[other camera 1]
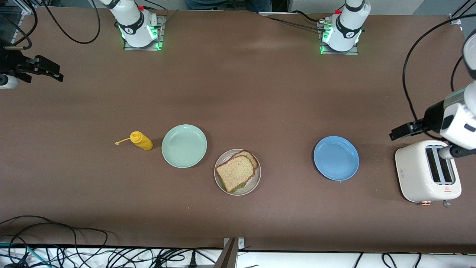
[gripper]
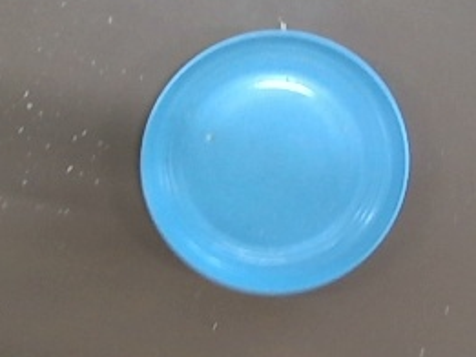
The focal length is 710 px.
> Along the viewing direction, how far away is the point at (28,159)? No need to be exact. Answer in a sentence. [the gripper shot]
I'd estimate 54 centimeters.
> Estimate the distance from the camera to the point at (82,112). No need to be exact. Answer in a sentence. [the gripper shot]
It's roughly 53 centimeters from the lens.
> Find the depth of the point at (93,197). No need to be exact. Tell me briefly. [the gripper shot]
55 centimeters, roughly.
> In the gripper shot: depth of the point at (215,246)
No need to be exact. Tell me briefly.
55 centimeters, roughly.
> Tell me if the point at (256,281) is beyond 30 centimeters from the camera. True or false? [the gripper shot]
True
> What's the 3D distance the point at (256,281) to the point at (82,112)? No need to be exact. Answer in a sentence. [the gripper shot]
I get 18 centimeters.
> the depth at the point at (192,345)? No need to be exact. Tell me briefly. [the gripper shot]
About 58 centimeters from the camera.
